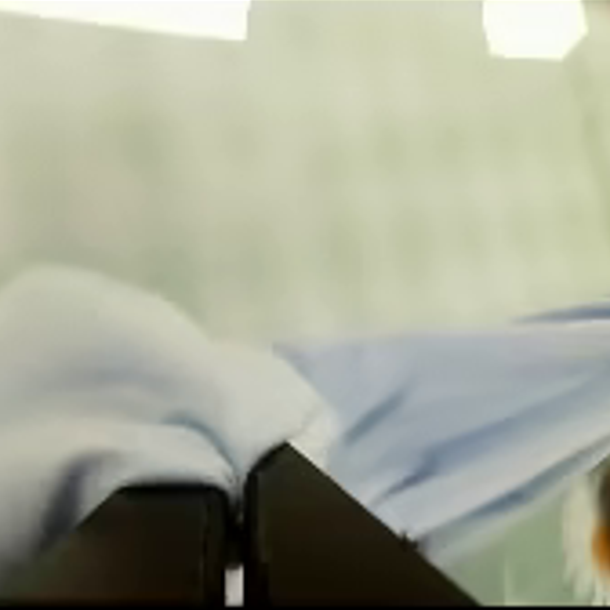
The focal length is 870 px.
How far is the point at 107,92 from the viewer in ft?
1.727

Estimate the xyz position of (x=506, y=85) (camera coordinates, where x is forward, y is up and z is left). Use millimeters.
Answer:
(810, 200, -183)

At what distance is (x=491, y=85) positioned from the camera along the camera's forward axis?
796 mm

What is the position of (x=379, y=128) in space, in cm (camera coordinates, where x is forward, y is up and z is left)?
(68.1, 13.6, -5.7)

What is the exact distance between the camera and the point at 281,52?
2.082 feet

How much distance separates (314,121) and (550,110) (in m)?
0.312

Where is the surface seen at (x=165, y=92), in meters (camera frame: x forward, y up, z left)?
(0.556, 0.136, 0.089)

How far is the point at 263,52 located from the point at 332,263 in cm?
15.9

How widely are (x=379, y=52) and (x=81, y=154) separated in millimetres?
301

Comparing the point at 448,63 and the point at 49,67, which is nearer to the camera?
the point at 49,67

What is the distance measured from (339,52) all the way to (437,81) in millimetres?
109

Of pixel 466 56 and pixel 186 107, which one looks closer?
pixel 186 107

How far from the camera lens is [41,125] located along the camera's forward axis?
0.491m

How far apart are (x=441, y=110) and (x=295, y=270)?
237 millimetres

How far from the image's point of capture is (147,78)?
0.549 meters

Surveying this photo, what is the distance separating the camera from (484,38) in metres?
0.810

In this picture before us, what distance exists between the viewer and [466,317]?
67.9cm

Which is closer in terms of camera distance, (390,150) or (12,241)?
(12,241)

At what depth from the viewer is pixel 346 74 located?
0.674 meters

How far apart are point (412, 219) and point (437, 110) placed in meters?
0.116

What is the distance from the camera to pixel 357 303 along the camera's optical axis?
24.05 inches
